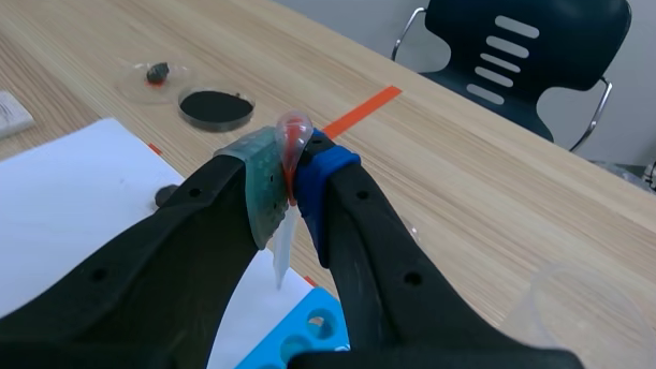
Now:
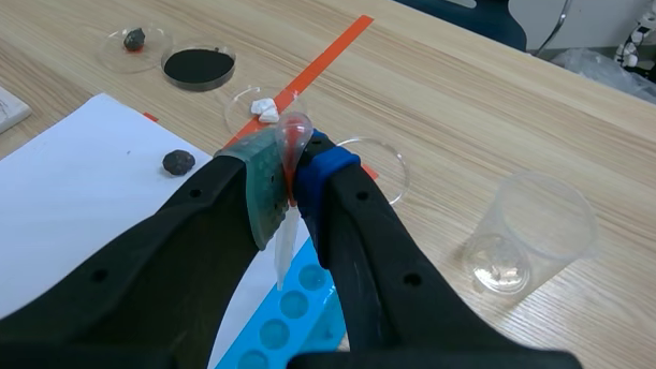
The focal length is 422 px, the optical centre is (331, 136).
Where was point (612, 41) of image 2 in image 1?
[640, 160]
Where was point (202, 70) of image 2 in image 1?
[219, 111]
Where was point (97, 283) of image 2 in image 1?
on the gripper
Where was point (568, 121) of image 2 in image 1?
[606, 223]
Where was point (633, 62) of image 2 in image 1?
out of view
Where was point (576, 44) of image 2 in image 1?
[602, 158]
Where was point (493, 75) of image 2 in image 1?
[523, 163]
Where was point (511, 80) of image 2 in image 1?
[543, 171]
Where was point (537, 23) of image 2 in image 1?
[563, 130]
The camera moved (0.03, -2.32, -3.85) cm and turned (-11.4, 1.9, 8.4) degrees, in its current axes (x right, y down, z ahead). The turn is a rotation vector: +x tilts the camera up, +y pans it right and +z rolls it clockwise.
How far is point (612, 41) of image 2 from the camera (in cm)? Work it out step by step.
Match in image 1: (640, 160)
Lens distortion: small
With the camera's turn undone = (640, 160) rotated by (11.4, -1.9, -8.4) degrees = (619, 32)
Shift in y = 32 − 41 = -9 px, too small to triangulate
Depth ≈ 167.0 cm
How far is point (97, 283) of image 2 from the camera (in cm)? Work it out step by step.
Match in image 1: it moves with the camera, so can't triangulate
Depth ≈ 6.3 cm
